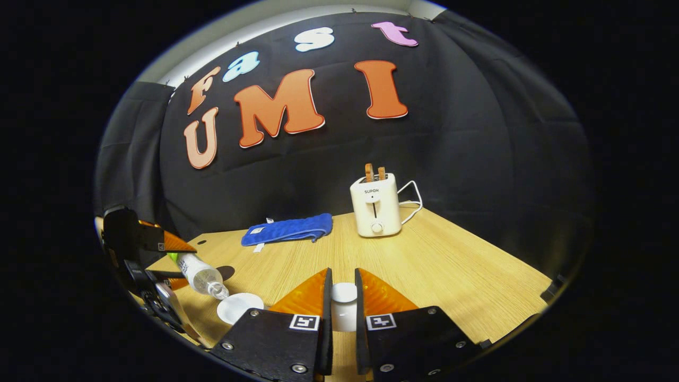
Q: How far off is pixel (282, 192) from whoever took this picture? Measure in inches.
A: 26.4 in
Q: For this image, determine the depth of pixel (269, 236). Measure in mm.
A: 555 mm
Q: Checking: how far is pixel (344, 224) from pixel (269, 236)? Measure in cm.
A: 27.6 cm
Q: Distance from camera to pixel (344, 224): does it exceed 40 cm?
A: Yes
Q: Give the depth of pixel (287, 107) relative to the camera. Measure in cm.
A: 56.9 cm
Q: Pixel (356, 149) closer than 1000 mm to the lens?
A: Yes
